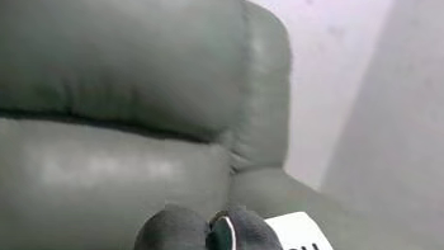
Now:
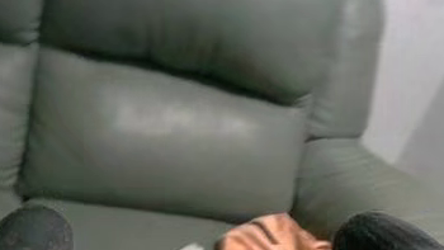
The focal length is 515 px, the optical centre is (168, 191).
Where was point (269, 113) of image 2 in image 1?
[193, 152]
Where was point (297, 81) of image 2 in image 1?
[215, 119]
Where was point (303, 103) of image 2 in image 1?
[224, 139]
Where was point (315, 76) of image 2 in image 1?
[231, 113]
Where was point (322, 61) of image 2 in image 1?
[237, 98]
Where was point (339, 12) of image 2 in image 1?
[247, 51]
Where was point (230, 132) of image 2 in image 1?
[156, 175]
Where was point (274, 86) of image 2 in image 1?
[194, 127]
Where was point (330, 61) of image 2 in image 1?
[245, 97]
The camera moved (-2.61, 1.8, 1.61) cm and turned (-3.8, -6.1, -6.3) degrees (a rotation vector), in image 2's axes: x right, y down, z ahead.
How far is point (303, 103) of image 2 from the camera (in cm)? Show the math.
In image 1: (224, 139)
Lens distortion: small
Corrected for the turn = (224, 139) rotated by (3.8, 6.1, 6.3) degrees = (288, 113)
Disparity in x = 288 - 303 = -15 px
Pixels from centre = 288 - 168 = 120 px
Depth = (focal length · move right - pixels from centre · move ahead) / disparity = (515 · (-2.61) - 120 · 1.61) / (-15) = (-1344.15 - 193.2) / (-15) = -1537.35 / (-15) = 102.5 cm
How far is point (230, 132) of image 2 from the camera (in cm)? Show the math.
In image 1: (156, 175)
Lens distortion: small
Corrected for the turn = (156, 175) rotated by (3.8, 6.1, 6.3) degrees = (215, 142)
Disparity in x = 215 - 230 = -15 px
Pixels from centre = 215 - 168 = 47 px
Depth = (focal length · move right - pixels from centre · move ahead) / disparity = (515 · (-2.61) - 47 · 1.61) / (-15) = (-1344.15 - 75.67) / (-15) = -1419.82 / (-15) = 94.7 cm
